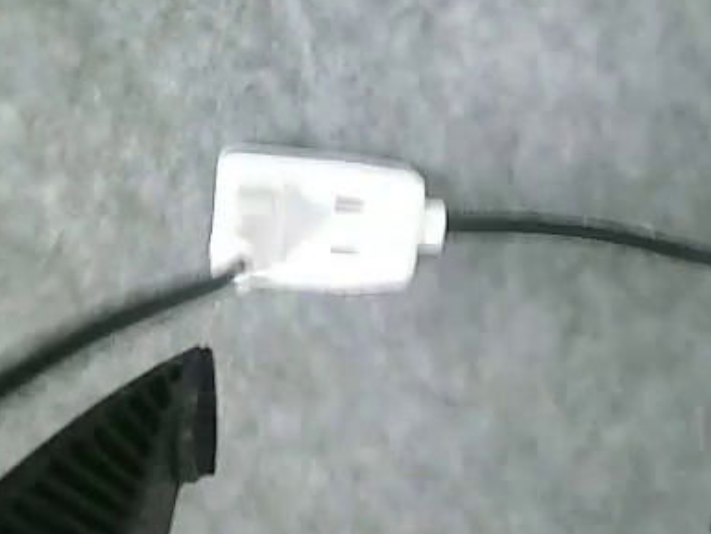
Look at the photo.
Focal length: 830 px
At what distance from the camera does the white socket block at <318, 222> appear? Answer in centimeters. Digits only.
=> 19.5
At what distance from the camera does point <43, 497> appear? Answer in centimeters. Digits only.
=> 9.0
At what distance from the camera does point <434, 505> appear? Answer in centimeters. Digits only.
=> 24.8
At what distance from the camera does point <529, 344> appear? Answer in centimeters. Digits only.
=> 23.4
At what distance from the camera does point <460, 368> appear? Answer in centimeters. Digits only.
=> 23.4
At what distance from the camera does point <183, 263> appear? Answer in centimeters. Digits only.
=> 21.3
